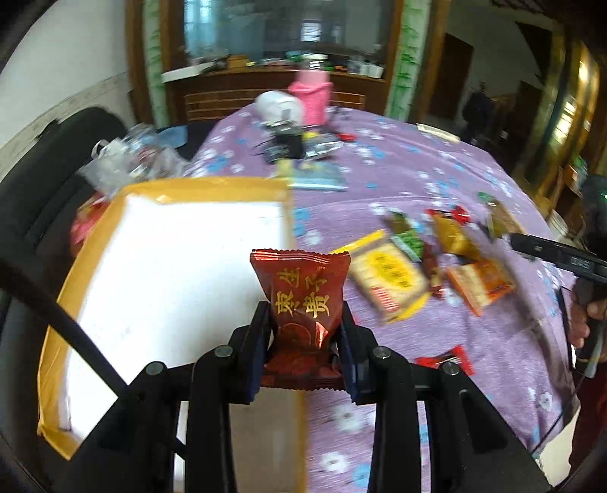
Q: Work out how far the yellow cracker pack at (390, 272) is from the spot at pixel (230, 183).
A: 8.1 inches
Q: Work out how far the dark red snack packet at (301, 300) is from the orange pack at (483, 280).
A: 9.8 inches
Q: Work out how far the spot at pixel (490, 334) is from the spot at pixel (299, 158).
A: 15.3 inches
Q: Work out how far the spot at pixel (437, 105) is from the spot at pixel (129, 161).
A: 193.4 inches
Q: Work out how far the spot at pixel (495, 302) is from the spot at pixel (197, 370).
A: 12.9 inches
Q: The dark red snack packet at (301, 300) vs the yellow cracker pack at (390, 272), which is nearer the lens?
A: the dark red snack packet
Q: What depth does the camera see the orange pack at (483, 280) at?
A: 8.5 inches
